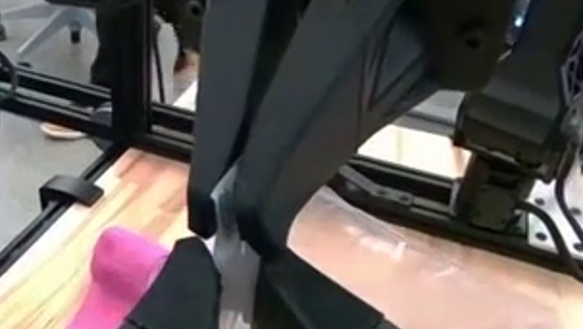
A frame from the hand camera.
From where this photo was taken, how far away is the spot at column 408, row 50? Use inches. 5.4 inches
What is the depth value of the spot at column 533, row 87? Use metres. 0.521 metres
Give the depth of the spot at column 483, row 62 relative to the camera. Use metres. 0.144 metres
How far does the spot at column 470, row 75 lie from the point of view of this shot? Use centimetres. 14.7 centimetres
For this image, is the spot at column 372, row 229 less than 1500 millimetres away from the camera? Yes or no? Yes
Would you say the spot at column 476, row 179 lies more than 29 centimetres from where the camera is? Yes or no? Yes
